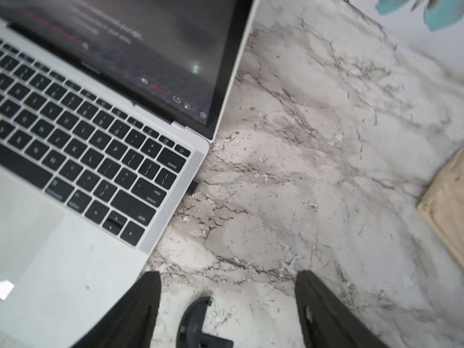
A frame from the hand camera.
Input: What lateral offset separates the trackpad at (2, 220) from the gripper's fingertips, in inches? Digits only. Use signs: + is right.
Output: -7.9
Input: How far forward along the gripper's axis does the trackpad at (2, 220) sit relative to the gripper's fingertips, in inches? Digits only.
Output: 2.8
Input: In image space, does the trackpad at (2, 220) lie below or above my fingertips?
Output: above
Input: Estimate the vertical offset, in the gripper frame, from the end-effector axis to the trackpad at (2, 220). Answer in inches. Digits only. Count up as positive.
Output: -0.9
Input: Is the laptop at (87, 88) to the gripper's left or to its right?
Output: left
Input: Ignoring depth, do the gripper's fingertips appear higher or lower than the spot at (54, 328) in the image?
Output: higher
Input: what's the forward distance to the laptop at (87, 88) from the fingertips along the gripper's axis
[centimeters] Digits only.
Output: 16.0
